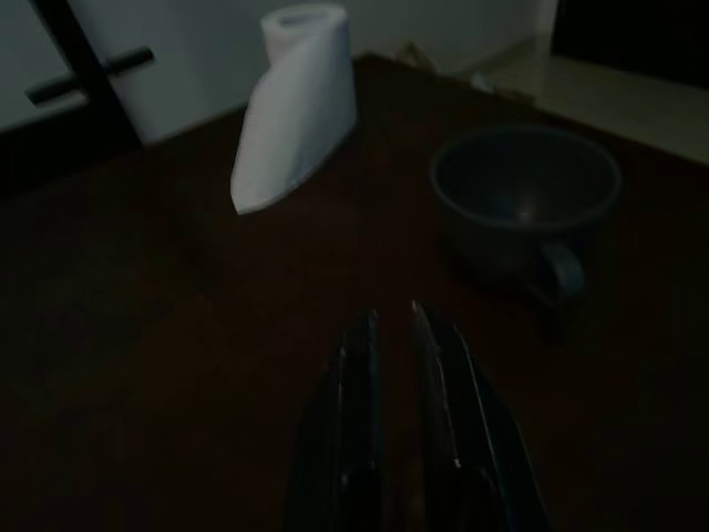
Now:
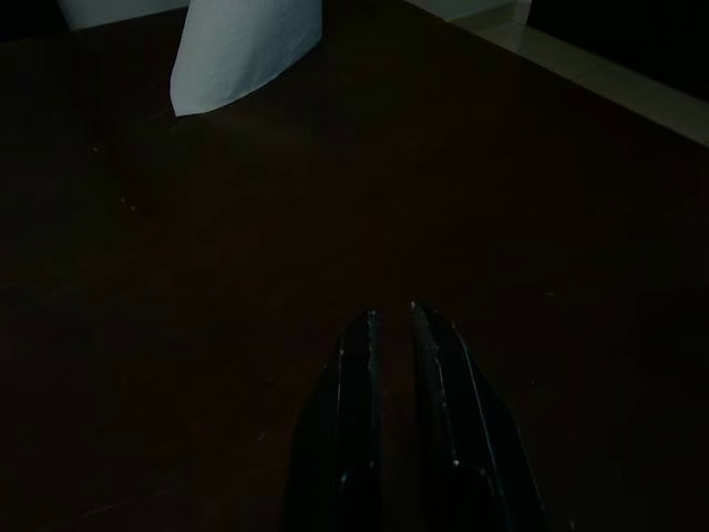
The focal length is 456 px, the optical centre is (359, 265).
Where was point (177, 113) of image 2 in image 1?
[239, 212]
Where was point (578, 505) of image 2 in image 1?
out of view
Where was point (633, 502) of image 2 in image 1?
out of view
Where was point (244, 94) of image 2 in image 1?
[294, 183]
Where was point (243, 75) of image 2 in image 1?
[292, 167]
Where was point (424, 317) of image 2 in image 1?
on the gripper
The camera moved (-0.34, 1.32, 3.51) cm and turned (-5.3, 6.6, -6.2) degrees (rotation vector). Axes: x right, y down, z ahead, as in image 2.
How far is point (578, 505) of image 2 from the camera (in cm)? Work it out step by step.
In image 1: out of view, so can't triangulate
Depth ≈ 14.1 cm
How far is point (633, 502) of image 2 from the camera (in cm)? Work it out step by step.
In image 1: out of view, so can't triangulate
Depth ≈ 14.1 cm
